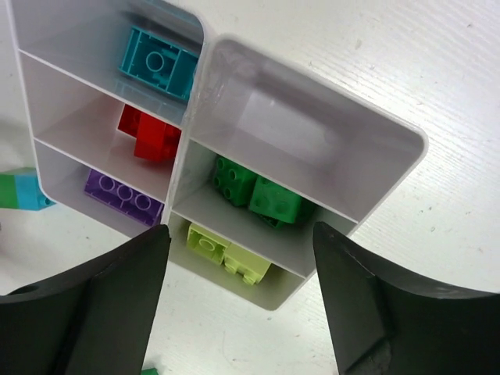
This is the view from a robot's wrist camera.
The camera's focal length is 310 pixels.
A person faces the camera. To push the purple brick at x=126, y=199 toward the stored green brick at x=233, y=180, which way should they slide it, their left or right?
(A) right (B) left
B
After spinning the image half a turn, is the purple brick at x=126, y=199 on the left-hand side?
(A) no (B) yes
A
